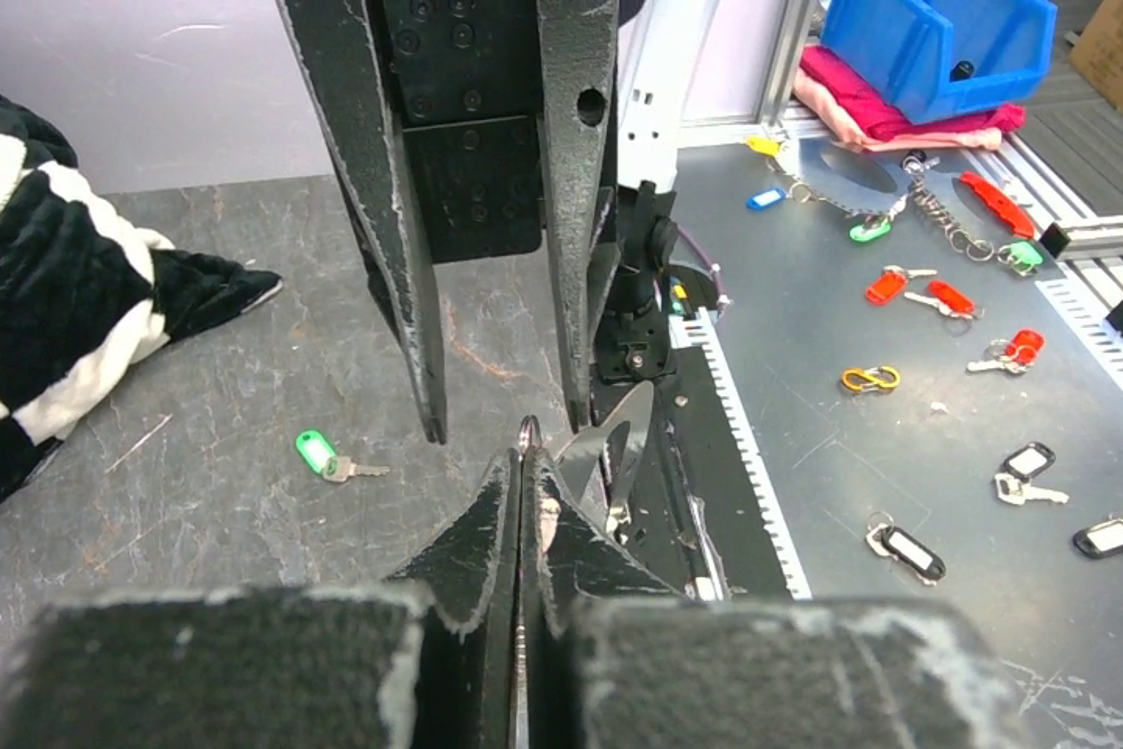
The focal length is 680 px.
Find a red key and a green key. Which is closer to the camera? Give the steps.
Red key: pixel (939, 287), depth ~ 66.1 cm
Green key: pixel (314, 448), depth ~ 56.4 cm
Depths: 56.4 < 66.1
Closer to the camera: green key
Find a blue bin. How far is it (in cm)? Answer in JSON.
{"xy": [902, 39], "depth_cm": 77.3}
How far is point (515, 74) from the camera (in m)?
0.187
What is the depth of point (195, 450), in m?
0.570
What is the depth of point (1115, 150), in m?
2.092
